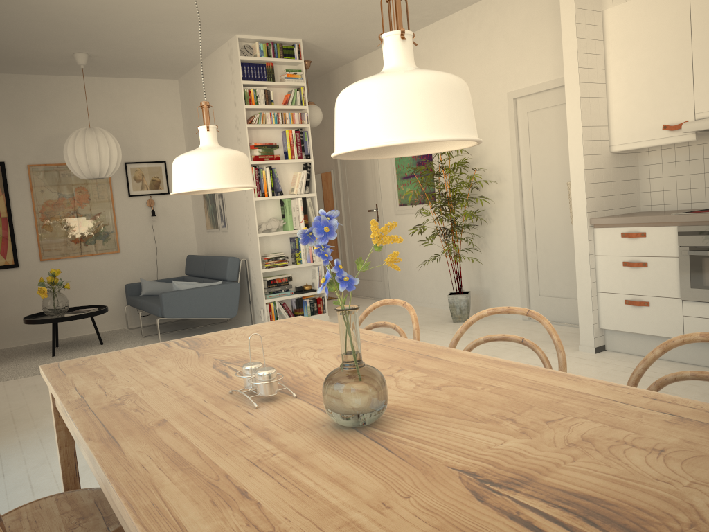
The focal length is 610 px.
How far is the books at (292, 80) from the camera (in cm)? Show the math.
Opposite edges: (279, 80), (304, 80)
Physical size ~ 25.3 cm
Size in pixels = 304 - 279 = 25 px
Distance = focal length * physical size / size in pixels = 610 * 25.3 / 25 = 617.3 cm
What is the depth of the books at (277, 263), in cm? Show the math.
Opposite edges: (264, 264), (288, 263)
Physical size ~ 23.9 cm
Size in pixels = sqrt((288 - 264)**2 + (264 - 263)**2) = 24 px
Distance = focal length * physical size / size in pixels = 610 * 23.9 / 24 = 607.5 cm
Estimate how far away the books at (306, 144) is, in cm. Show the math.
Opposite edges: (305, 130), (307, 158)
Physical size ~ 29.3 cm
Size in pixels = sqrt((307 - 305)**2 + (158 - 130)**2) = 28 px
Distance = focal length * physical size / size in pixels = 610 * 29.3 / 28 = 638.3 cm
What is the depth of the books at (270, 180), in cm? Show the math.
Opposite edges: (267, 167), (272, 196)
Physical size ~ 29.6 cm
Size in pixels = sqrt((272 - 267)**2 + (196 - 167)**2) = 29 px
Distance = focal length * physical size / size in pixels = 610 * 29.6 / 29 = 622.6 cm
